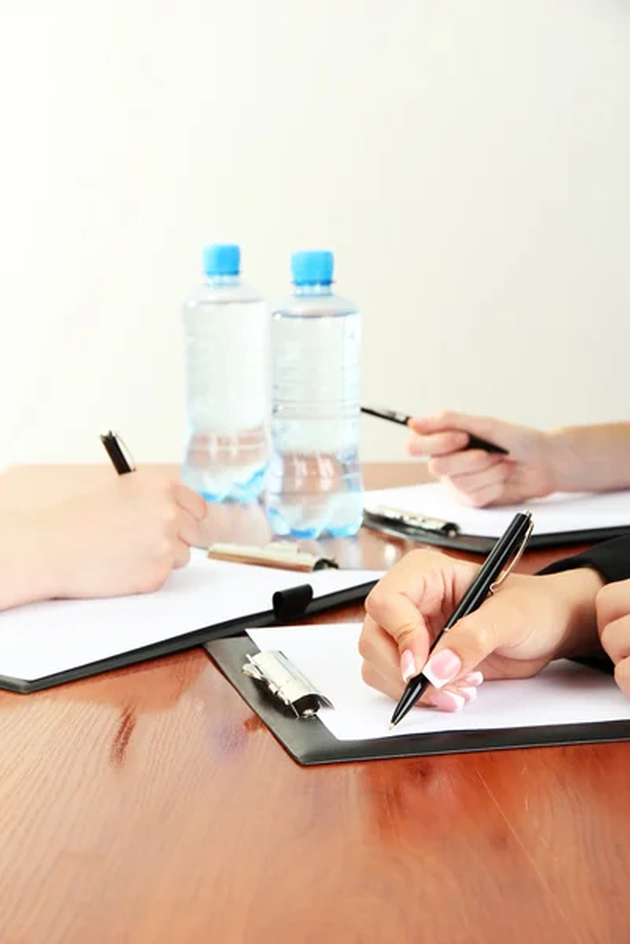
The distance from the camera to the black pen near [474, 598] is 1066 mm.
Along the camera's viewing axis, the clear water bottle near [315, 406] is 1569 mm out.
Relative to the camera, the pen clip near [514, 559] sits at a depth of 1082 mm.
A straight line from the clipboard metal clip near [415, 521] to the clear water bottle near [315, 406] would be 149 mm long.
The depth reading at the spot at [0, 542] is 1279 mm.
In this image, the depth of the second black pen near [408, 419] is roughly 1523 mm.
